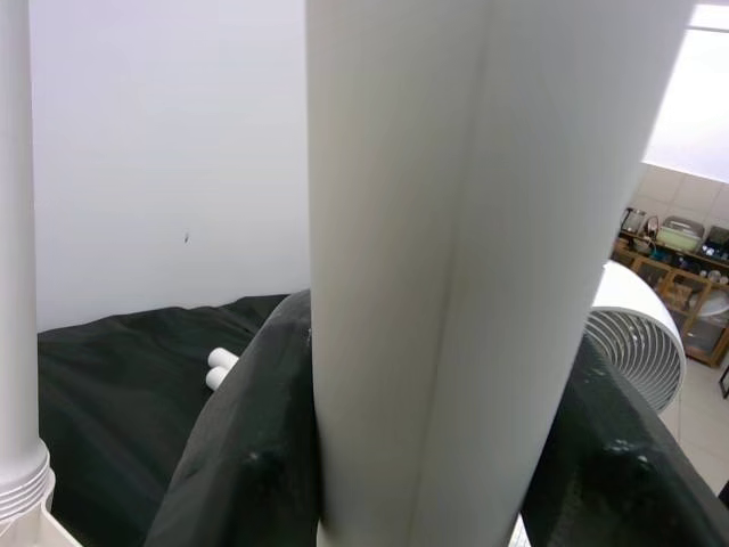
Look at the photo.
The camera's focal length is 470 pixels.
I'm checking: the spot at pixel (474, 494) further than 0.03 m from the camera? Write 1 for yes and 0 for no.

1

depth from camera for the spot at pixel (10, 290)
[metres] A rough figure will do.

~0.26 m

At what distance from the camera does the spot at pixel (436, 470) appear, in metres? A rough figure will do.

~0.06 m

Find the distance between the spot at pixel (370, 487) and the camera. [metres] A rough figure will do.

~0.06 m

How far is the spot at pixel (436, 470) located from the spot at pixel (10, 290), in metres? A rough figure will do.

~0.29 m

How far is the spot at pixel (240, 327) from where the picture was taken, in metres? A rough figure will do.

~0.65 m

